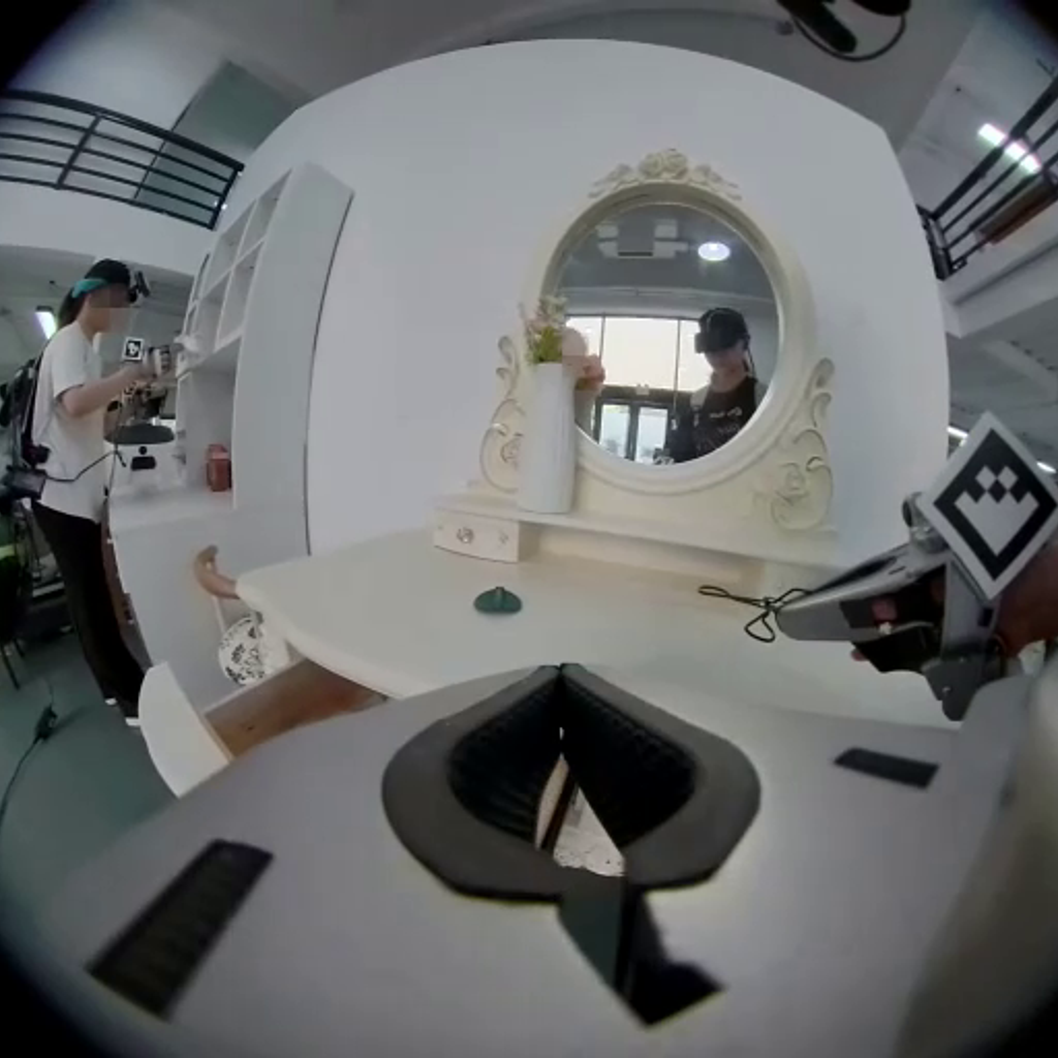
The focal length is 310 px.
| longest side of the white vase | 23.7 cm. |
| the white vase real width | 8.4 cm. |
| true distance the white vase near x=546, y=486 to the small drawer near x=468, y=534 | 15.7 cm. |
